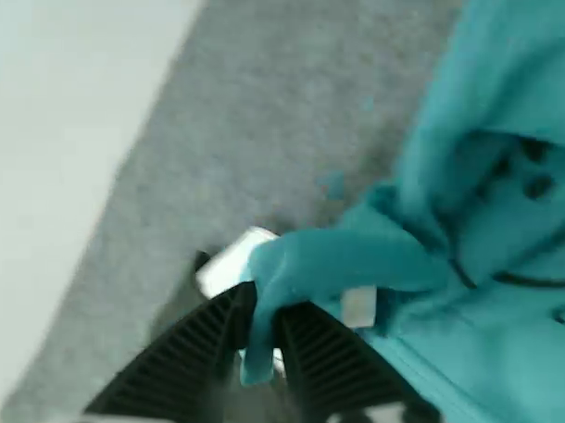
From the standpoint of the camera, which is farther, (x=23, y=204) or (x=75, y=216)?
(x=75, y=216)

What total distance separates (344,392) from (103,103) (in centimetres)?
33.2

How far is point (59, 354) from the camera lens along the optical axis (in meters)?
0.44

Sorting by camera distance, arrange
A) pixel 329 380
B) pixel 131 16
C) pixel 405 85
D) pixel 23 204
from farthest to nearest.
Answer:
pixel 23 204 → pixel 131 16 → pixel 405 85 → pixel 329 380

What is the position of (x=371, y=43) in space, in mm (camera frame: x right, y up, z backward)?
(49, 92, -230)

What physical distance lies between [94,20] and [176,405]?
31.0 centimetres

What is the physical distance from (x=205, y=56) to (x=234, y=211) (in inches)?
5.39

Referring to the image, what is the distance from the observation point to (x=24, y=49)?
294mm

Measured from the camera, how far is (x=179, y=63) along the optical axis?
0.36 meters

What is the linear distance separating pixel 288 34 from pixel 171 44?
0.12m

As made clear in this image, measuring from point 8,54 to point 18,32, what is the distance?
0.02 meters

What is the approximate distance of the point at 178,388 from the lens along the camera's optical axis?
86mm

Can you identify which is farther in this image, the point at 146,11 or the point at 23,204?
the point at 23,204

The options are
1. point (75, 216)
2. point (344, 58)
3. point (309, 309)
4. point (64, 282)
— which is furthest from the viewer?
point (64, 282)

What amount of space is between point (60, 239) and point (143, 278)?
0.361ft

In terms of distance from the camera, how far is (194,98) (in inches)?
13.34

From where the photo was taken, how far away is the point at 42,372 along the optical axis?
46.8 centimetres

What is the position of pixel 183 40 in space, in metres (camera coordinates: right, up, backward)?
(-0.084, 0.145, -0.357)

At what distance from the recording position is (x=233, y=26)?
31.7 cm

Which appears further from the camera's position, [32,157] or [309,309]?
[32,157]

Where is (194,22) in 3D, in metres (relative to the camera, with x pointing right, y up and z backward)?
(-0.073, 0.158, -0.354)

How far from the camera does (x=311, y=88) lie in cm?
25.5

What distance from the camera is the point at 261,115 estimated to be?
0.28 metres
